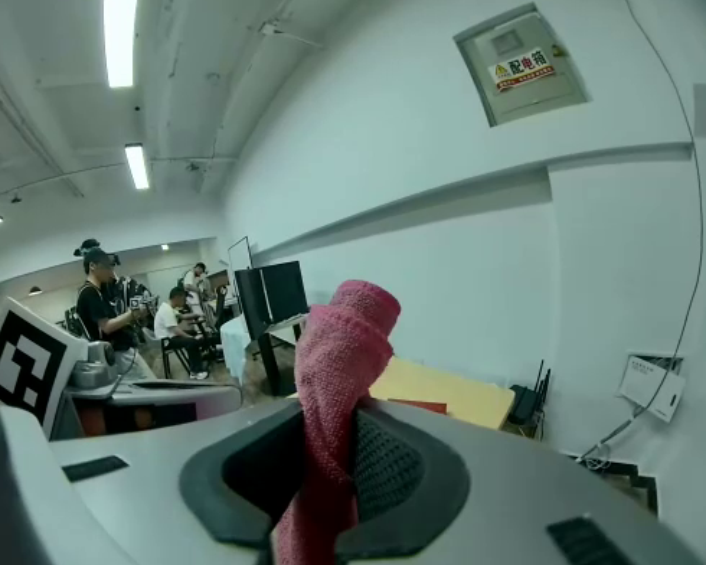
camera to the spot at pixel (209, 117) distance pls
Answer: 2.05 m
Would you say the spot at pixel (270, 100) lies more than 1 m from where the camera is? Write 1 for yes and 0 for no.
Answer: 1
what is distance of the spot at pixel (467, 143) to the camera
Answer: 0.87 m
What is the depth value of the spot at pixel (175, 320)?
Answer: 2.30 m
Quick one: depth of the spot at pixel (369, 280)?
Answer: 1.72 m
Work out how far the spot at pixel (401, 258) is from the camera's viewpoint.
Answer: 1.48 m
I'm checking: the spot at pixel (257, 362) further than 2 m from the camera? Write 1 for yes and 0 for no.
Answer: 1
